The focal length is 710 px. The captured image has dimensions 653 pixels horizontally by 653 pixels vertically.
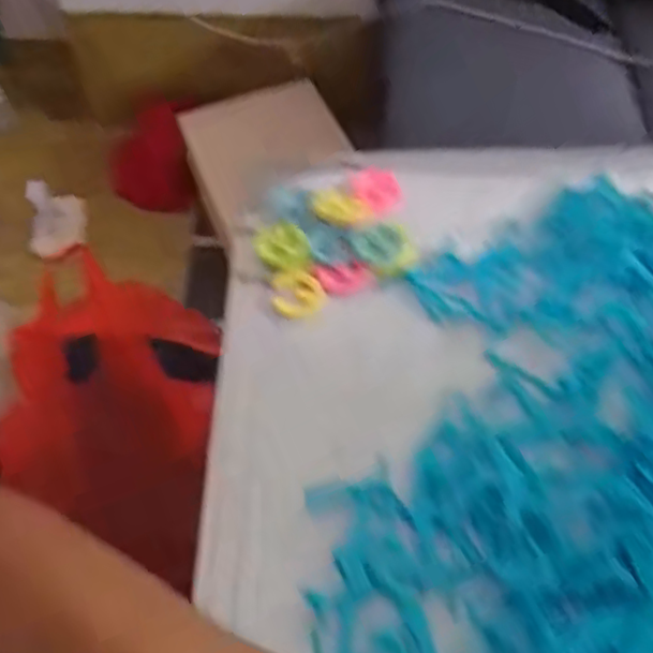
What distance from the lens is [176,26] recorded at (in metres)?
1.071

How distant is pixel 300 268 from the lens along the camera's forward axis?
1.343 feet

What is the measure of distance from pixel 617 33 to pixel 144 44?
2.234ft

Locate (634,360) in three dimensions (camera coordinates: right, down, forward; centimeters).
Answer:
(15.3, 1.7, 36.3)

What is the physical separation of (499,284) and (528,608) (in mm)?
174

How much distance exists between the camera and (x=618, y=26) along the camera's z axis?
82.9 centimetres

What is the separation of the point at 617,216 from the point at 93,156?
3.316 ft

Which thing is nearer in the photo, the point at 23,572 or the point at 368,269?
the point at 23,572

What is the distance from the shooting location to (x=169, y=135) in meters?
1.139

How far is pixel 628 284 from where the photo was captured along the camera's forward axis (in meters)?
0.389

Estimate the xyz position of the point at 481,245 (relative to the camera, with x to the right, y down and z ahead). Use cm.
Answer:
(9.1, -4.8, 41.9)

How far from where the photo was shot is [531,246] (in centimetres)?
41.9

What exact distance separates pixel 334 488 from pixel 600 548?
117 mm

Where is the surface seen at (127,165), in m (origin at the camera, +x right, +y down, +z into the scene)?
(-0.342, -0.276, 1.192)

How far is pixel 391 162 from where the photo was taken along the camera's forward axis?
1.480 ft

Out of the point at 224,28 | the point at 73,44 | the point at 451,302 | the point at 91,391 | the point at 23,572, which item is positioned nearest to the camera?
the point at 23,572

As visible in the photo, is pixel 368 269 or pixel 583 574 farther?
pixel 368 269

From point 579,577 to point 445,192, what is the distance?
23.4 cm

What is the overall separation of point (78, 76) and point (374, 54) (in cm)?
50.6

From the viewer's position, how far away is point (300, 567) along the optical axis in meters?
0.317

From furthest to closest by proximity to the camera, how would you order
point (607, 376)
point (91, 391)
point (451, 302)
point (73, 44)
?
point (73, 44)
point (91, 391)
point (451, 302)
point (607, 376)

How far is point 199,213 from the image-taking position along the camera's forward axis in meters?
1.160

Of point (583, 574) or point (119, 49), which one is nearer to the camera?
point (583, 574)
